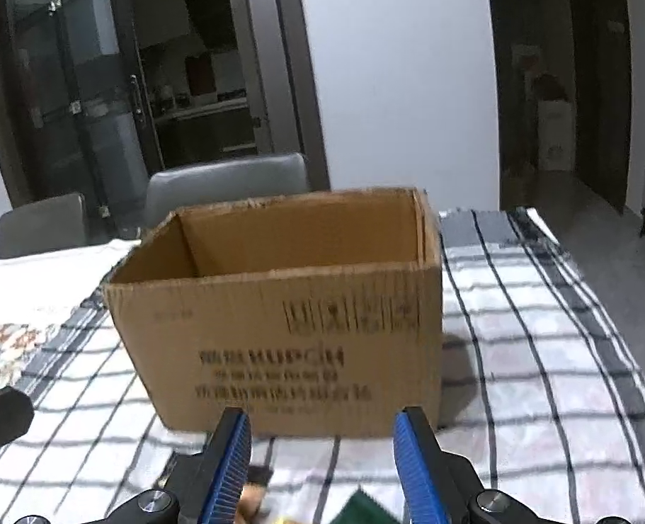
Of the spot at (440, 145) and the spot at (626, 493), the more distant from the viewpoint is the spot at (440, 145).
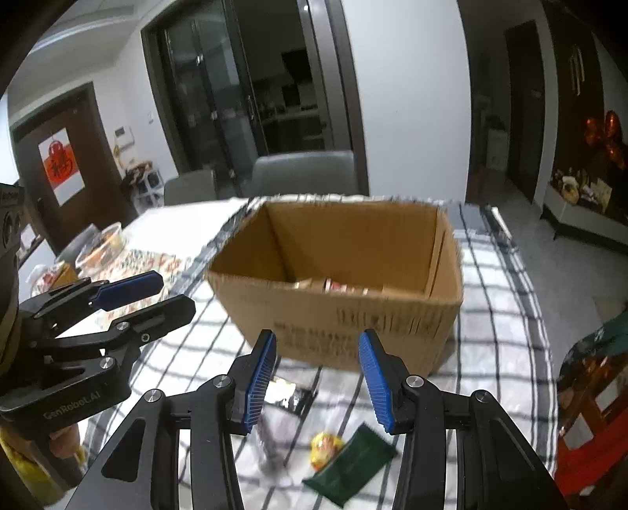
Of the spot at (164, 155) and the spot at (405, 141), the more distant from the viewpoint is the spot at (164, 155).
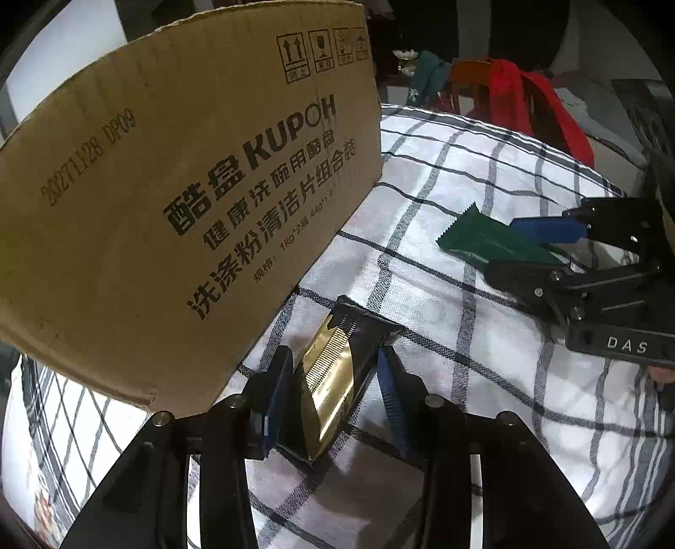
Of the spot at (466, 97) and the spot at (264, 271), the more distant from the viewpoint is the spot at (466, 97).
